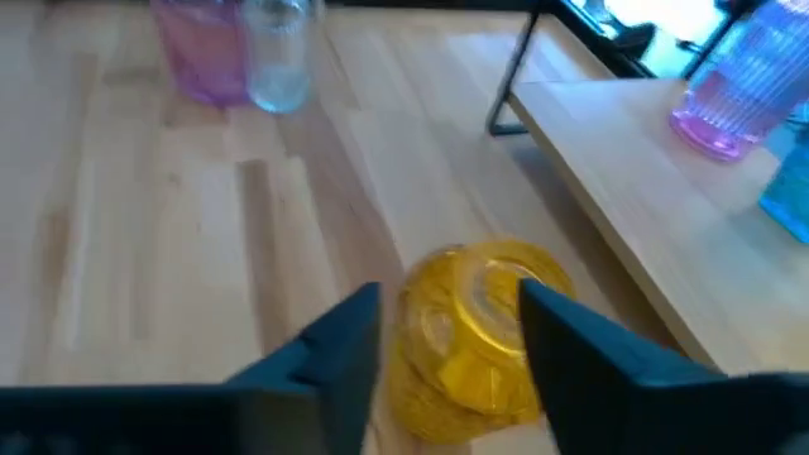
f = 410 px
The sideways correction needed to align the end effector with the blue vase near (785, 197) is 0.233 meters to the right.
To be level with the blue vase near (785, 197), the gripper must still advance 0.161 meters.
